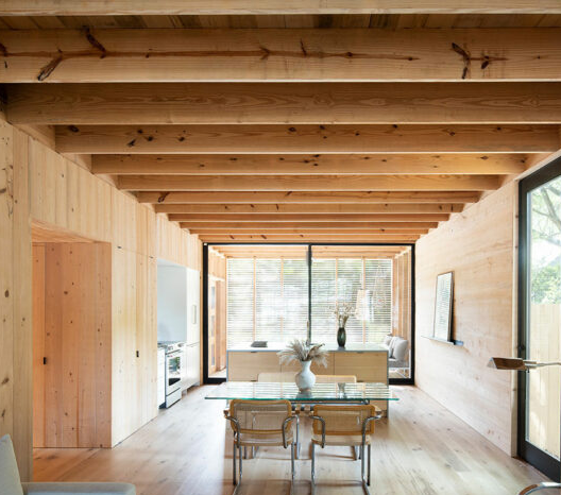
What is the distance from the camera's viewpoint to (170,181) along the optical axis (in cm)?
610

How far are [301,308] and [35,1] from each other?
335 inches

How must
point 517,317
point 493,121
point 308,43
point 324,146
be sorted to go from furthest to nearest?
1. point 517,317
2. point 324,146
3. point 493,121
4. point 308,43

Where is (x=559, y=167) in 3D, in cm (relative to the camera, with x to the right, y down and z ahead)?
(223, -64, 452)

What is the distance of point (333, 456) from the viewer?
18.1 feet

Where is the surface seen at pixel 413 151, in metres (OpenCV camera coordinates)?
(1.02, -0.73, 4.36)

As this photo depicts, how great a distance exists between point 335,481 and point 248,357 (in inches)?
112

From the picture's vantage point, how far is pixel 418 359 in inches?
395

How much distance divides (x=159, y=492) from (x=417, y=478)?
2.06 m

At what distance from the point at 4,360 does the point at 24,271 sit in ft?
2.09

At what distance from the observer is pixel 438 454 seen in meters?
5.57

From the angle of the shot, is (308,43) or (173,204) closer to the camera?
(308,43)

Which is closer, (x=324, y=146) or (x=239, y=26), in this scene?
(x=239, y=26)

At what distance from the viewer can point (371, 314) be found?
10.7 meters

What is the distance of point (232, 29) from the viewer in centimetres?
300

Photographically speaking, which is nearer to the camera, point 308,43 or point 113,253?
point 308,43

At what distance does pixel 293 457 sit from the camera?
179 inches

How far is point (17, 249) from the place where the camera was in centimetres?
409

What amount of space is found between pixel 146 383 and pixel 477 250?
4.17 meters

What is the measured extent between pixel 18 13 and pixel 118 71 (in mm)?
664

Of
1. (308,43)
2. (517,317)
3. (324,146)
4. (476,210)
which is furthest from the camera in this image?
(476,210)

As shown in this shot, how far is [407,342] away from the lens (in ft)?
33.4

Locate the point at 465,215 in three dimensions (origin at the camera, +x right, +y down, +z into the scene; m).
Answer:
(2.31, -0.40, 7.10)
